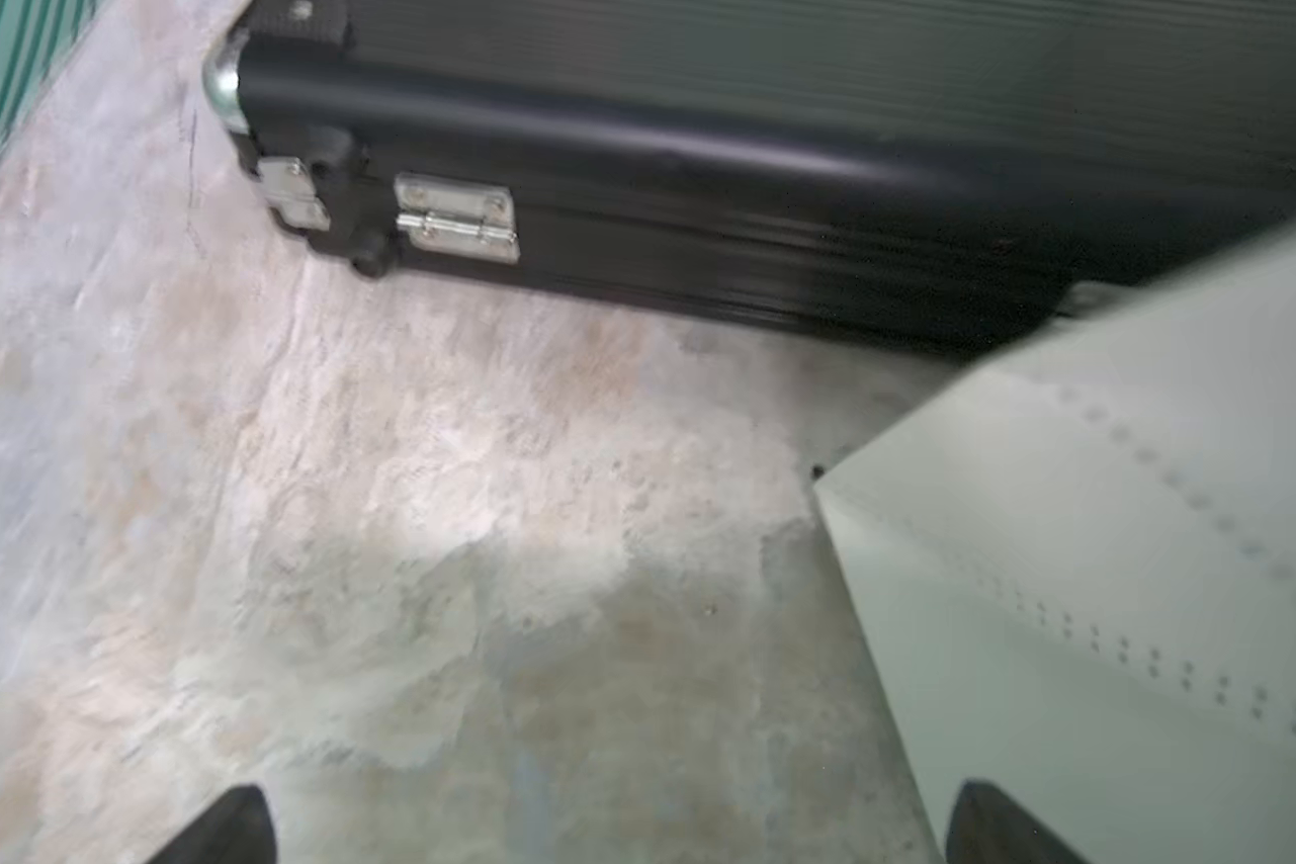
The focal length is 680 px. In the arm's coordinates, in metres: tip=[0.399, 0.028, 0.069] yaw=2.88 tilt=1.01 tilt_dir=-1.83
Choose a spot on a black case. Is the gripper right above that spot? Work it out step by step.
Black case: pixel (805, 12)
Going straight down, the gripper lands at: (613, 822)
Error right in the picture ≈ 0.052 m
Error up in the picture ≈ 0.169 m
Picture right, in the arm's axes = (cos(yaw), sin(yaw)) = (cos(2.88), sin(2.88)) = (-0.966, 0.259)
Picture up, in the arm's axes = (-sin(yaw), cos(yaw)) = (-0.259, -0.966)
Move = error right · picture right + error up · picture up = 0.052 · (-0.966, 0.259) + 0.169 · (-0.259, -0.966) = (-0.094, -0.150) m
Goal = tip + move = (0.399, 0.028) + (-0.094, -0.150) = (0.305, -0.122) m
Distance to move = √((-0.094)² + (-0.150)²) = 0.177 m
Lined up (within 0.02 m)? 0.177 ≥ 0.02, so no
